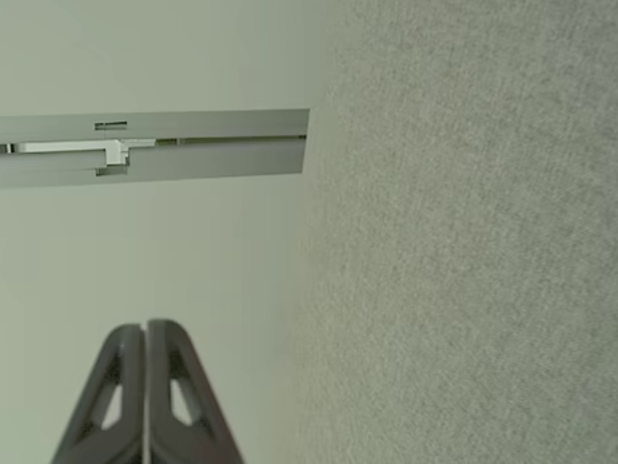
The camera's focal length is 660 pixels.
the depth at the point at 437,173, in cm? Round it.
26 centimetres, roughly.
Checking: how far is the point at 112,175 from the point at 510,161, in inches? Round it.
Looks like 23 inches.
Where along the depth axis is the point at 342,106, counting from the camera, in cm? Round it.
I'd estimate 36 centimetres.
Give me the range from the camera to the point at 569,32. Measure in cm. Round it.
Its depth is about 20 centimetres.
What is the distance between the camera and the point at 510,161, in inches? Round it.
I'd say 9 inches.
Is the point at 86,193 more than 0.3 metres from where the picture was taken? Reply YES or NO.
YES
